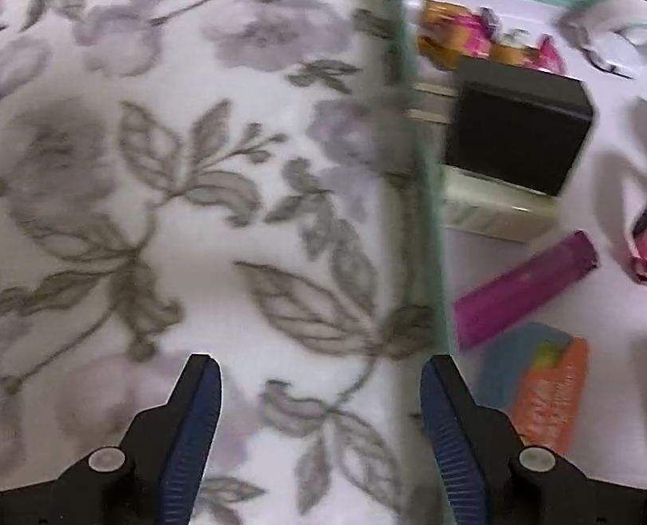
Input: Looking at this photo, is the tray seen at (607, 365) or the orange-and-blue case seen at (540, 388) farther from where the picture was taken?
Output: The tray.
